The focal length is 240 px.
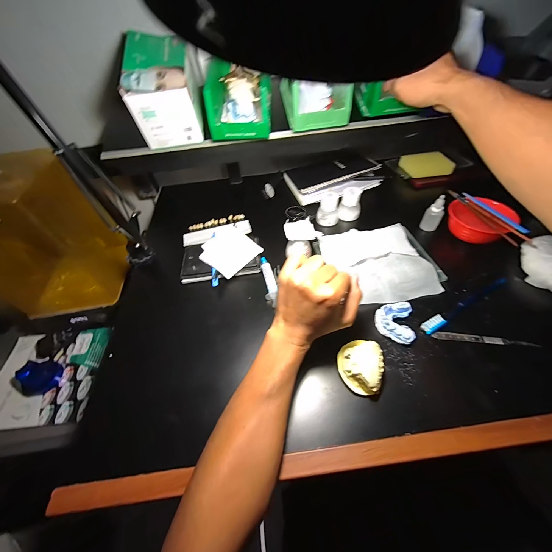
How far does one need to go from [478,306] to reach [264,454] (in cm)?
38.8

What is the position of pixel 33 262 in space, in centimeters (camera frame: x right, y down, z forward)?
(-65.1, -3.6, 65.5)

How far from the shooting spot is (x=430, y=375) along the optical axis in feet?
1.110

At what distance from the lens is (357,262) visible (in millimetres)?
450

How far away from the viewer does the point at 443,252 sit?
18.28 inches

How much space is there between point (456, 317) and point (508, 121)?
0.855 feet

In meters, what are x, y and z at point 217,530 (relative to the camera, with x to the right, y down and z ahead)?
(-0.049, 0.214, 0.205)

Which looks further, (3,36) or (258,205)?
(258,205)

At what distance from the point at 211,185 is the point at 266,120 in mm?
317

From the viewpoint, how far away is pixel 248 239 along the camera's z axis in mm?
500

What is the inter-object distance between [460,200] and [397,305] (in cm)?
28.9

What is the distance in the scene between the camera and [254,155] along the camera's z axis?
0.681m

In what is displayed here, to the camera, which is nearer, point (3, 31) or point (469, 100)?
point (469, 100)

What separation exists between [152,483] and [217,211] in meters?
0.615

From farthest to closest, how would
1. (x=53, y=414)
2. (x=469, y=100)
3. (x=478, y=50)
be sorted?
(x=53, y=414) → (x=478, y=50) → (x=469, y=100)

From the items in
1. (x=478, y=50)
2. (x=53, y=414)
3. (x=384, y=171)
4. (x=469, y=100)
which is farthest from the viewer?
(x=384, y=171)

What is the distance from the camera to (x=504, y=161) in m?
0.272

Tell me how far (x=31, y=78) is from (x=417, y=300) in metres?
0.818

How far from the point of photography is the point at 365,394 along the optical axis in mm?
318

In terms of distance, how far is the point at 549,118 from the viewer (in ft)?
0.768

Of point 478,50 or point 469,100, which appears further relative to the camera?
point 478,50

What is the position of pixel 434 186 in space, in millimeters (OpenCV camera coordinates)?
(399, -225, 614)

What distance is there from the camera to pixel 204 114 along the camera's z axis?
43.8 cm
